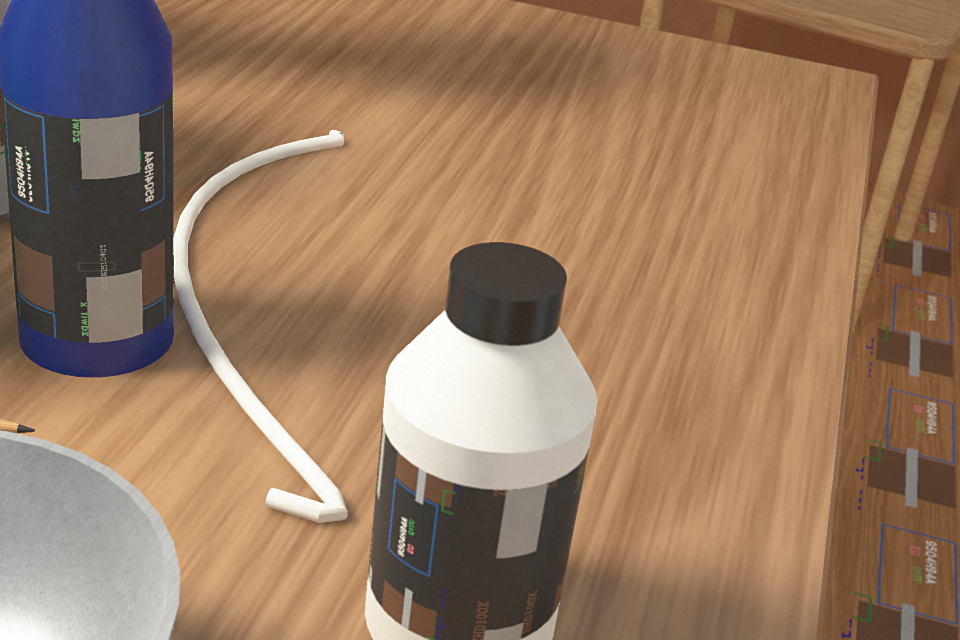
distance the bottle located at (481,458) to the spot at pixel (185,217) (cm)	28.2
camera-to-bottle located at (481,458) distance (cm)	35.1
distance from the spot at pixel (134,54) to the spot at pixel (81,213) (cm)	5.7
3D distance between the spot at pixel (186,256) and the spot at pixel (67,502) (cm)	20.2
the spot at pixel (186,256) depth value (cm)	56.7
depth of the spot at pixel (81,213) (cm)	46.3
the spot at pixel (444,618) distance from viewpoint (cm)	38.1
